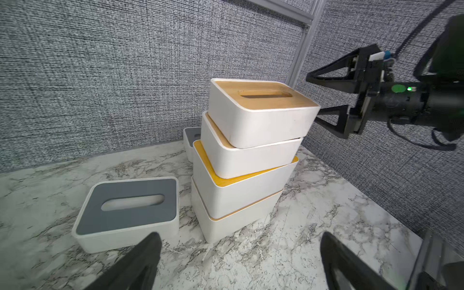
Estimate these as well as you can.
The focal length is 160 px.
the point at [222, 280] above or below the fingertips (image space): Below
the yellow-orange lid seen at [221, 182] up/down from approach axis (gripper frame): Down 3.1 in
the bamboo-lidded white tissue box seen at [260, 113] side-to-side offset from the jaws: Right 1.2 in
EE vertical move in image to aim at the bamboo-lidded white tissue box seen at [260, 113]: Up
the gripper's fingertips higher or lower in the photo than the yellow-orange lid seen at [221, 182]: Lower
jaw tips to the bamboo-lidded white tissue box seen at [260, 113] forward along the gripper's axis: 5.9 in
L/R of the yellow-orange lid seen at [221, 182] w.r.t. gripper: Left
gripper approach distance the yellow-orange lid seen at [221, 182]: 5.9 in
